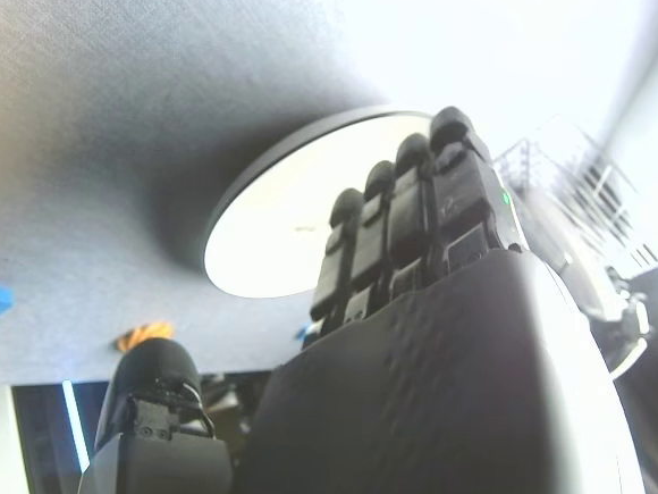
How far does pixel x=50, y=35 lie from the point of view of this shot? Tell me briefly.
In camera coordinates, pixel x=50, y=35 has a depth of 12.0 centimeters.

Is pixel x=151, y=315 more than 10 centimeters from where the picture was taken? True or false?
true

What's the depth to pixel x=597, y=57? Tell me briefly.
Pixel x=597, y=57 has a depth from the camera of 29.2 centimeters.

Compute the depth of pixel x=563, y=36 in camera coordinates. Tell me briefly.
The depth at pixel x=563, y=36 is 24.7 centimeters.

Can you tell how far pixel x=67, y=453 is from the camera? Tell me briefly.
The picture puts pixel x=67, y=453 at a depth of 48.6 centimeters.

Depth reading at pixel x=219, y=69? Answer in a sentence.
As far as I can tell, pixel x=219, y=69 is 15.6 centimeters from the camera.

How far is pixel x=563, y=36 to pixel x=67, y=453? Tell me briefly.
Going straight from pixel x=563, y=36 to pixel x=67, y=453 covers 68.6 centimeters.

